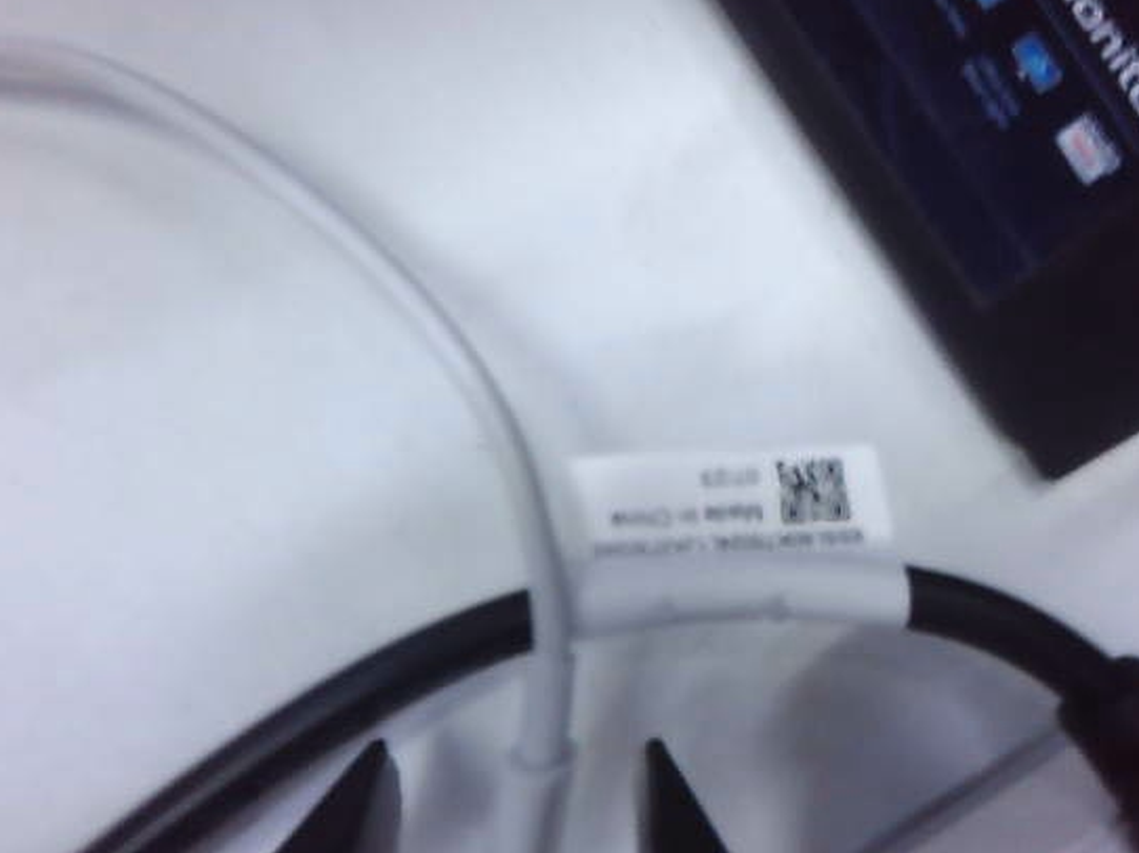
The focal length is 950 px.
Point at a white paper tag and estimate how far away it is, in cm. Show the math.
Pixel: (732, 503)
Edge pixels: (730, 453), (732, 550)
Size in the image = √((732 − 730)² + (550 − 453)²) = 97 px
Physical size ≈ 1.1 cm
Distance from the camera = focal length × physical size ÷ size in the image = 950 × 1.1 ÷ 97 = 10.8 cm
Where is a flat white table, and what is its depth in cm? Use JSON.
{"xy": [177, 576], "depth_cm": 11.4}
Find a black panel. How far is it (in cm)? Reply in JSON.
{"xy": [1016, 133], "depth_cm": 14.7}
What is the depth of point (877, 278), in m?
0.14
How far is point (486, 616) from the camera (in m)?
0.10
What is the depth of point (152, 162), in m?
0.12
